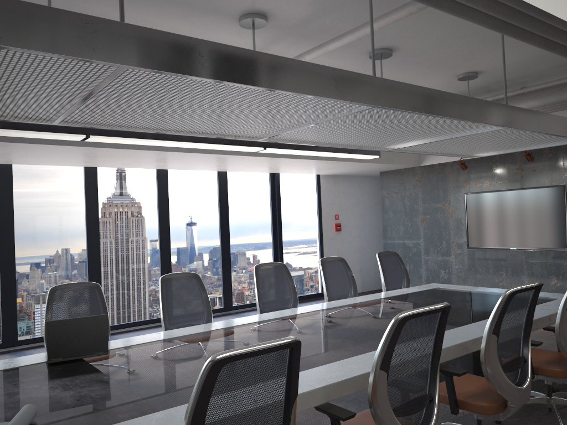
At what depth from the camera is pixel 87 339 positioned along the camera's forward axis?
10.5ft

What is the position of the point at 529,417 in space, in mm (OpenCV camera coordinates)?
(1891, 1576, 3772)

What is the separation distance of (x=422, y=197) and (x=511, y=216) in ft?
5.93

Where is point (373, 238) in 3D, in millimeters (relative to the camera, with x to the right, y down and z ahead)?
(2025, 579, 11051)

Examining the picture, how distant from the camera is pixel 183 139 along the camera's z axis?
16.8 ft

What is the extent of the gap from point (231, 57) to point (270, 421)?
67.4 inches

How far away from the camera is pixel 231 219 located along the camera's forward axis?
8933 millimetres

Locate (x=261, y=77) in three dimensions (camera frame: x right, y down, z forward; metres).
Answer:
(-0.12, -0.72, 2.59)

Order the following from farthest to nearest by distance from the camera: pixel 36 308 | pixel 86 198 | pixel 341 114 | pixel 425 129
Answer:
pixel 86 198, pixel 36 308, pixel 425 129, pixel 341 114

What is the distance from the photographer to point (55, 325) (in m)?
3.09

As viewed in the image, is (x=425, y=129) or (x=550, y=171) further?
(x=550, y=171)

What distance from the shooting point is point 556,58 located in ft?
18.8

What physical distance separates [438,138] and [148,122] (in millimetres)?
2714

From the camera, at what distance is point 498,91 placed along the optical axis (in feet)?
23.3

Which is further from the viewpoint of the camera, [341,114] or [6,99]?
[341,114]

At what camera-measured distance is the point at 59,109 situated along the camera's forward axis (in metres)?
2.94

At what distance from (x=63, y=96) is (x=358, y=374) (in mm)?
2177

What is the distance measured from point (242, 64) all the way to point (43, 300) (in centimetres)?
586

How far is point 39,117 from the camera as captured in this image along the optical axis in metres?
3.10

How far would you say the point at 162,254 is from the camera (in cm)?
809

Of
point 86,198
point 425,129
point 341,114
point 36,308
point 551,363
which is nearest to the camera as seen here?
point 341,114

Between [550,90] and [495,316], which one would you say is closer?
[495,316]

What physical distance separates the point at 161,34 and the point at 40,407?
1856 millimetres
